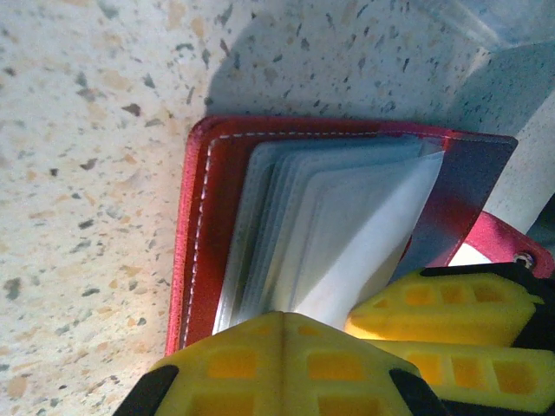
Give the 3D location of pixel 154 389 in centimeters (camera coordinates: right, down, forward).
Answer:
(-2.1, 3.1, 5.7)

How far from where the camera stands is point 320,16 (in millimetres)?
68

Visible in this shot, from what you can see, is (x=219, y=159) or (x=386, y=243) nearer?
(x=219, y=159)

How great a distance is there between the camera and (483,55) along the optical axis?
0.124 meters

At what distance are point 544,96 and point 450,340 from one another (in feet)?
0.574

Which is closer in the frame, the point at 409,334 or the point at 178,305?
the point at 178,305

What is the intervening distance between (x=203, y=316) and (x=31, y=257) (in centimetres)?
3.9

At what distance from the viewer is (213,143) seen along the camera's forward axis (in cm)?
6.1

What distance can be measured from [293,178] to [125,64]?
36mm

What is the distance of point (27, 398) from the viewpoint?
0.068m

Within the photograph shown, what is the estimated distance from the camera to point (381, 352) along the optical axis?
0.227ft

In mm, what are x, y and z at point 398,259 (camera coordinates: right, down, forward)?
(46, 20, 129)

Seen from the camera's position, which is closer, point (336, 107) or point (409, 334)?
point (336, 107)

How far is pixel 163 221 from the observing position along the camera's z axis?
2.68 inches

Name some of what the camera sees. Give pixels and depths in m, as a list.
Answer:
- table [78,173]: 0.053 m
- card holder [200,225]: 0.068 m

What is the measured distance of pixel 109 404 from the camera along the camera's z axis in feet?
0.281

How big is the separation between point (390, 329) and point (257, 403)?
85mm

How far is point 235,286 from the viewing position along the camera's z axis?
82 mm
